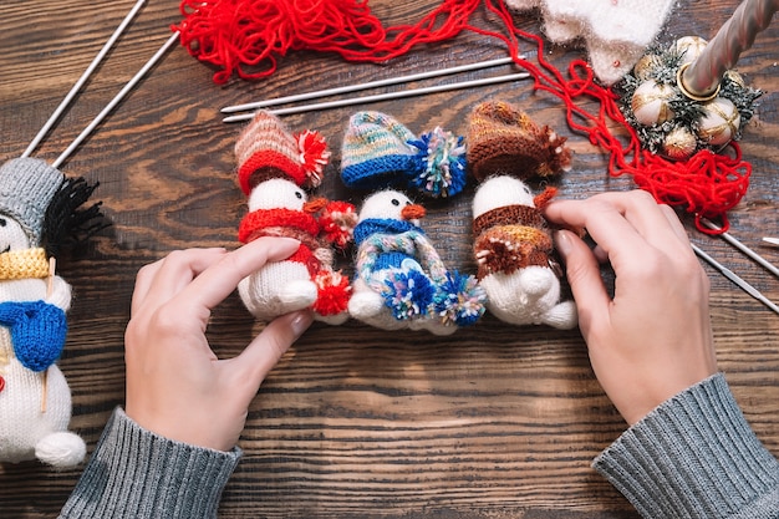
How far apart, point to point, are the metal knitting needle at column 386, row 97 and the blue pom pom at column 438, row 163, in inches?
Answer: Roughly 3.3 inches.
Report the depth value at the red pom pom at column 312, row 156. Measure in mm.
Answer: Roughly 747 millimeters.
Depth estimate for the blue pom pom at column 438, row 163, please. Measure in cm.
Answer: Roughly 73.0 centimeters.
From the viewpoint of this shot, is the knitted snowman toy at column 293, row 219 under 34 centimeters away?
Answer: No.
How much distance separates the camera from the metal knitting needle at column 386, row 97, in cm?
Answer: Roughly 78.5 centimeters.
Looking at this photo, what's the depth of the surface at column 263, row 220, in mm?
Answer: Roughly 709 millimeters.
